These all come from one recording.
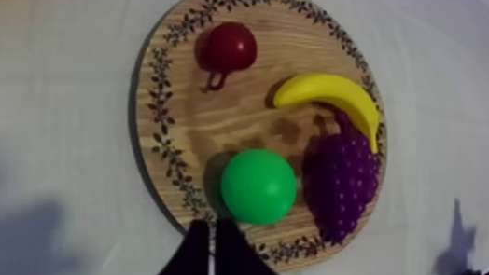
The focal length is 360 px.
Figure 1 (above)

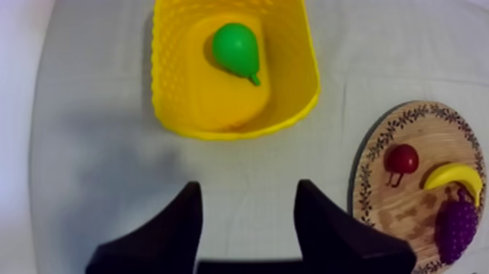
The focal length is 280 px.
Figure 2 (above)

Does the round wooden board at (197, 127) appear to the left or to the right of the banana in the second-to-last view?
Left

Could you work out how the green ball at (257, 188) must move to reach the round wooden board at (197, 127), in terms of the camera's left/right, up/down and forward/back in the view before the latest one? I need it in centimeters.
5.3 cm to the left / 5.8 cm up / 4.4 cm forward

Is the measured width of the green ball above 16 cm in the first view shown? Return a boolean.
False

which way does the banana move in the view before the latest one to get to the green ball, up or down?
Down

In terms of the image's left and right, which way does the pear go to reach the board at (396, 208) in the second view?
Right

